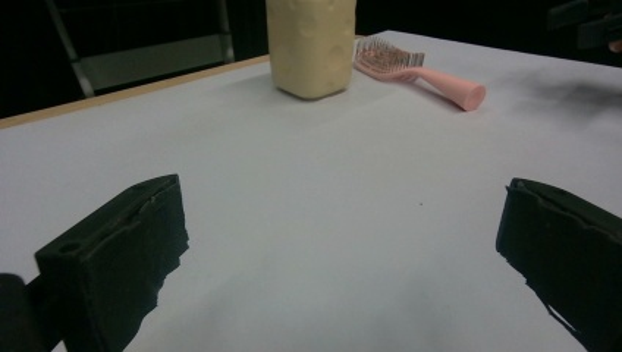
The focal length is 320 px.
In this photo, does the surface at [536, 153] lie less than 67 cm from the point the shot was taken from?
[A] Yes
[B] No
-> [A]
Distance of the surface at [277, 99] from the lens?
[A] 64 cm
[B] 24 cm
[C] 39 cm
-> [C]
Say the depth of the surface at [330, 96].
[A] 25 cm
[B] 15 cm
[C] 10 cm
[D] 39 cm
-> [D]
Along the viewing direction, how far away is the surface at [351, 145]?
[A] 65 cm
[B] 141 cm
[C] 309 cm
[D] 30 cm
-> [D]
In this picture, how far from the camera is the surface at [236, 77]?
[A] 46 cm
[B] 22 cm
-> [A]
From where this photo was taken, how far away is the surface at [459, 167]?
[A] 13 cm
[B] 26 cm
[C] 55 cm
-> [B]
